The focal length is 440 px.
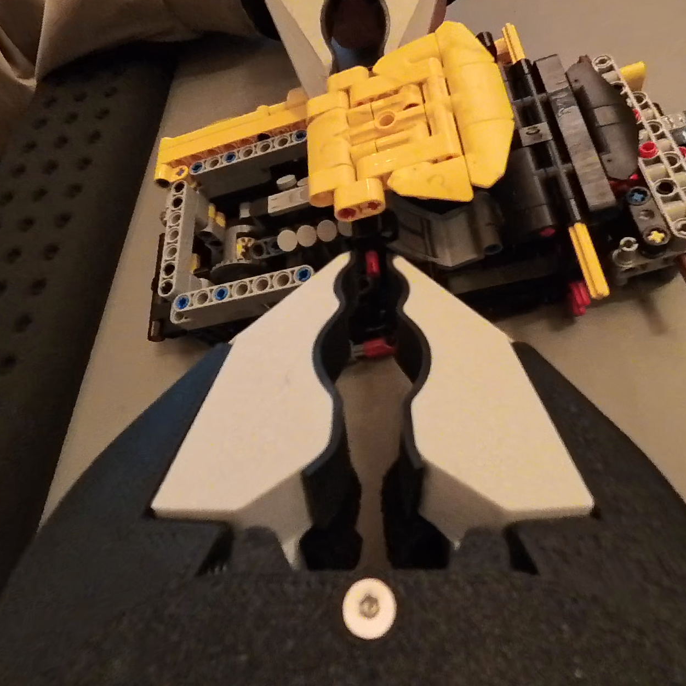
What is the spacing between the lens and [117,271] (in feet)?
0.85

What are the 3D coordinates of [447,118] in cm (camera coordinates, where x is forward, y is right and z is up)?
(12.0, 3.1, 6.5)

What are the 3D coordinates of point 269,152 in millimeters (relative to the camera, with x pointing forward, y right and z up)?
(174, -29, 77)

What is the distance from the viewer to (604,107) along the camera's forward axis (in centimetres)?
13.0

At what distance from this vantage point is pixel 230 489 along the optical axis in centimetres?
7.0

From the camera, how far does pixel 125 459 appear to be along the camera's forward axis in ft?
0.25

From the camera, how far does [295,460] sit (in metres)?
0.07

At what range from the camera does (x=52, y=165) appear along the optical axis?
0.28 meters

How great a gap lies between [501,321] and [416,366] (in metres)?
0.08

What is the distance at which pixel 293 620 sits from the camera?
2.05 inches

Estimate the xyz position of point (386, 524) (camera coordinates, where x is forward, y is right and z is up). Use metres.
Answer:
(0.155, 0.016, -0.061)

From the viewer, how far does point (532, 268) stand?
0.470 feet

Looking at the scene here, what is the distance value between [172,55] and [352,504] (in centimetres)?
34.2

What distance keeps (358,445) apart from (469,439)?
0.10 meters

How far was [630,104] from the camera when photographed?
0.463ft
